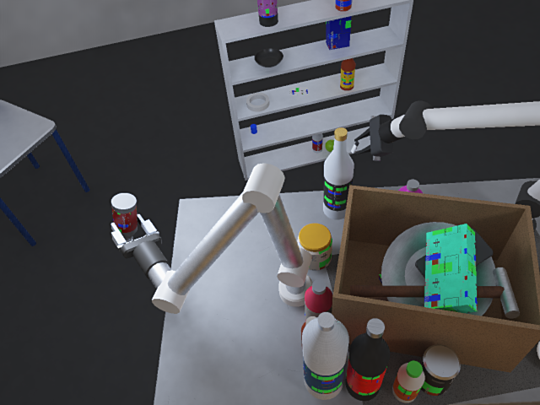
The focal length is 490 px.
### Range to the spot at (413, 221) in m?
Somewhere near 1.20 m.

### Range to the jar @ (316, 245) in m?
Somewhere near 1.20 m.

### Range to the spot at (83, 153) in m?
Somewhere near 2.74 m.

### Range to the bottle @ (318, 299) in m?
Somewhere near 1.07 m.

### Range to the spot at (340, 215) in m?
Somewhere near 1.36 m.

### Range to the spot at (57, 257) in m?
Somewhere near 2.31 m.

